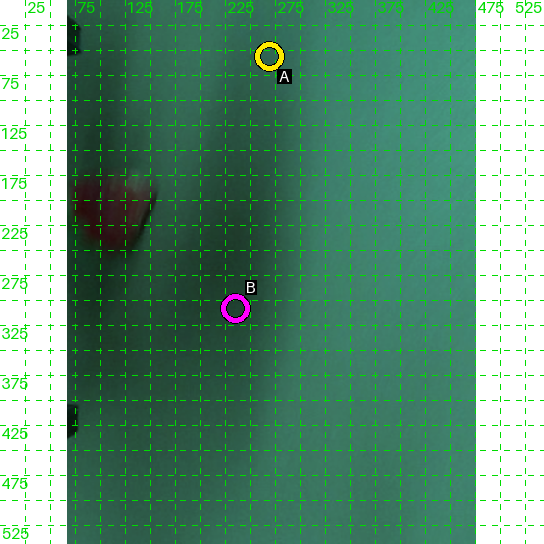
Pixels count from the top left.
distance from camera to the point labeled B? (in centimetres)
The camera is 24.2 centimeters from the point labeled B.
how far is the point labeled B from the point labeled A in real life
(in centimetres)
It's about 10.0 centimeters.
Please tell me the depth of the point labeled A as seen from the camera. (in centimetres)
Looks like 22.7 centimeters.
